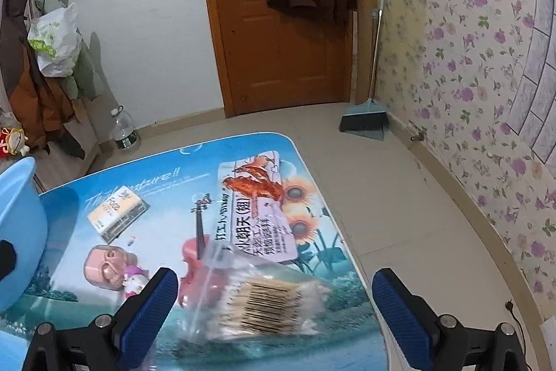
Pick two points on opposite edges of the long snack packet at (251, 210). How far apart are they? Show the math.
True span ≈ 6.1 cm
Edges: (219, 217), (281, 205)
Apparent span = √((281 - 219)² + (217 - 205)²) = 63 px
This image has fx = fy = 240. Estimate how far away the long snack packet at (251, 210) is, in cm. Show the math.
Distance = focal length × true span / apparent span = 240 × 6.1 / 63 = 23.2 cm
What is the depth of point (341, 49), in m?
1.35
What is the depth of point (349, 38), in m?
1.29
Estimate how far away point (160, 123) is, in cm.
147.1
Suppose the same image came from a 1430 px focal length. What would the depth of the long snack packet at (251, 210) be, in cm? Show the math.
Distance = focal length × true span / apparent span = 1430 × 6.1 / 63 = 138.5 cm
